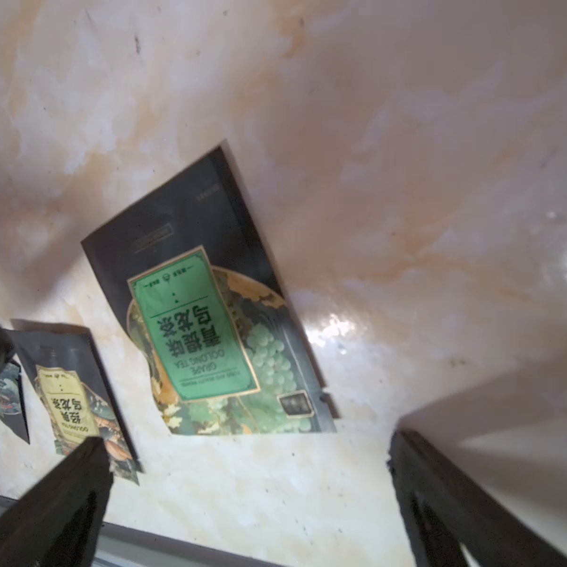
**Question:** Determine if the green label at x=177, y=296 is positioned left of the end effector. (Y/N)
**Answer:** Y

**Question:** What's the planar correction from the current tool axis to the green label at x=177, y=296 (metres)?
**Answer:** Left by 0.026 m and up by 0.030 m

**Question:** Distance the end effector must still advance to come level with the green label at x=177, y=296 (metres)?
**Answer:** Approximately 0.040 m

